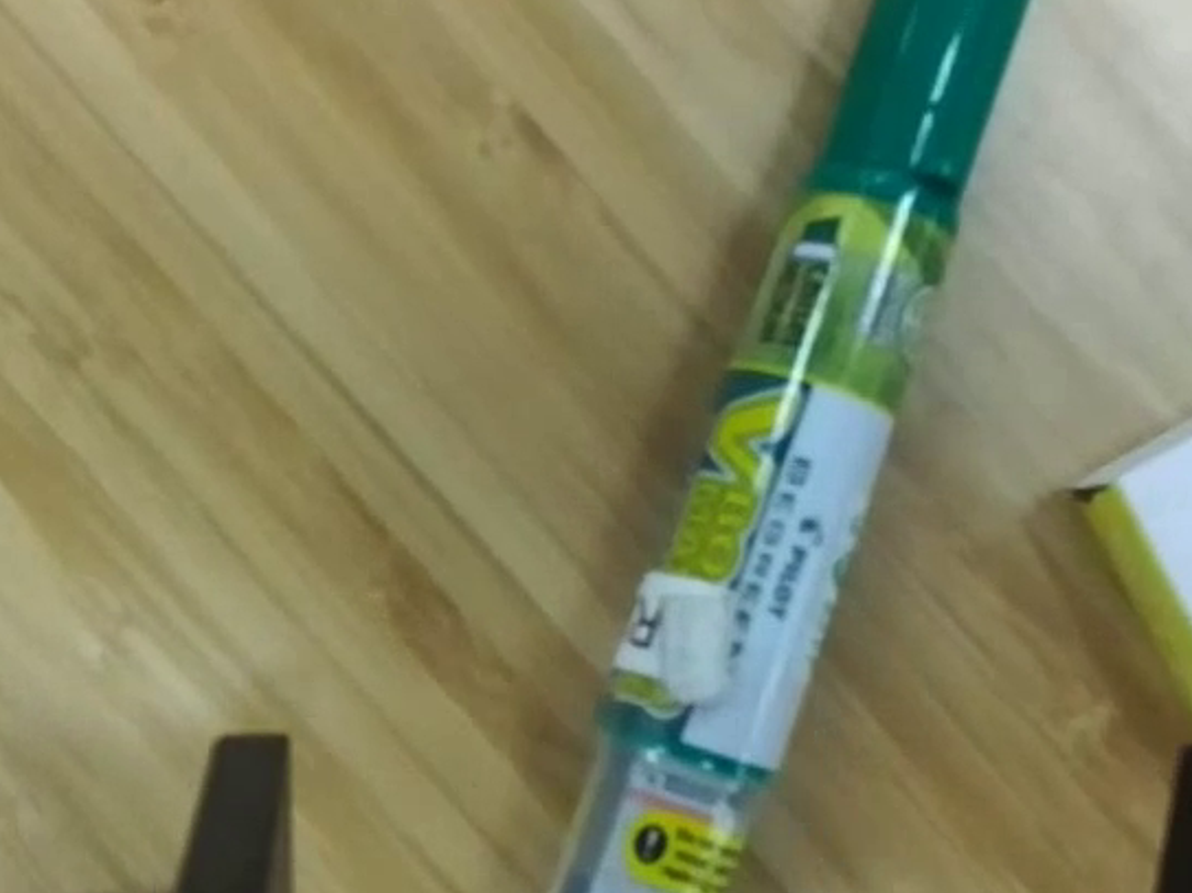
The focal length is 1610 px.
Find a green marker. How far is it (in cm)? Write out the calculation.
Position in the image: (789, 461)
Opposite edges: (706, 440), (869, 497)
Apparent size = sqrt((869 - 706)^2 + (497 - 440)^2) = 173 px
Real size ≈ 1.9 cm
Distance = focal length * real size / apparent size = 1610 * 1.9 / 173 = 17.7 cm
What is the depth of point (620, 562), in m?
0.201
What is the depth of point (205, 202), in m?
0.197
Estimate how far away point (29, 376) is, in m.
0.198
